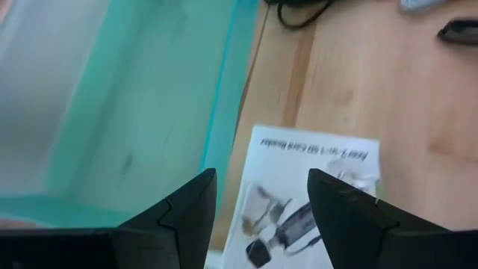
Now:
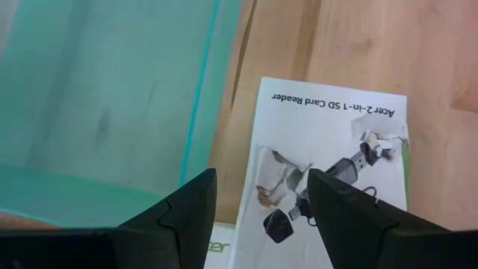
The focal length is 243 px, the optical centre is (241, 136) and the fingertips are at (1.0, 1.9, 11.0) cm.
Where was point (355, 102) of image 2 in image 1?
[332, 146]
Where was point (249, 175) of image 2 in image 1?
[237, 208]
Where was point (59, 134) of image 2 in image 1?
[92, 170]
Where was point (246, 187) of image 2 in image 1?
[234, 218]
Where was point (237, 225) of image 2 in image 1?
[224, 251]
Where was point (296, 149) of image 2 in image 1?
[279, 186]
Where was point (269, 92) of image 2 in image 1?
[259, 137]
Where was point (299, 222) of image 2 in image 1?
[277, 250]
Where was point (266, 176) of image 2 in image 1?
[252, 208]
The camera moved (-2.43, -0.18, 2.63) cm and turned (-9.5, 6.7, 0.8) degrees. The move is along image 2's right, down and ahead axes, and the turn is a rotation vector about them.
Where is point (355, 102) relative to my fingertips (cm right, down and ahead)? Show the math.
In image 1: (332, 146)
Lens distortion: small
With the camera's turn undone = (332, 146) rotated by (9.5, -6.7, -0.8) degrees = (301, 105)
Parallax in x = 301 − 355 = -54 px
Pixels from centre = 301 − 241 = 60 px
Depth = (focal length × move right − pixels from centre × move ahead) ÷ parallax = (243 × (-2.43) − 60 × 2.63) ÷ (-54) = (-590.49 − 157.8) ÷ (-54) = -748.29 ÷ (-54) = 13.9 cm
Right of the camera = (x − centre x) × depth ÷ focal length = (355 − 241) × 13.9 ÷ 243 = 6.5 cm
Down from the camera = (y − centre y) × depth ÷ focal length = (102 − 136) × 13.9 ÷ 243 = -1.9 cm
Offset = (right, down, depth) − fingertips = (6.5, -1.9, 13.9) − (1.0, 1.9, 11.0) = (5.5, -3.8, 2.9) cm
Between the fingers? no
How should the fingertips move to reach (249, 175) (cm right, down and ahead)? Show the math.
In image 1: (237, 208)
Lens distortion: small
With the camera's turn undone = (237, 208) rotated by (9.5, -6.7, -0.8) degrees = (210, 166)
Parallax in x = 210 − 249 = -39 px
Pixels from centre = 210 − 241 = -31 px
Depth = (focal length × move right − pixels from centre × move ahead) ÷ parallax = (243 × (-2.43) − (-31) × 2.63) ÷ (-39) = (-590.49 − (-81.53)) ÷ (-39) = -508.96 ÷ (-39) = 13.1 cm
Right of the camera = (x − centre x) × depth ÷ focal length = (249 − 241) × 13.1 ÷ 243 = 0.4 cm
Down from the camera = (y − centre y) × depth ÷ focal length = (175 − 136) × 13.1 ÷ 243 = 2.1 cm
Offset = (right, down, depth) − fingertips = (0.4, 2.1, 13.1) − (1.0, 1.9, 11.0) = (-0.6, 0.2, 2.1) cm
Between the fingers? no
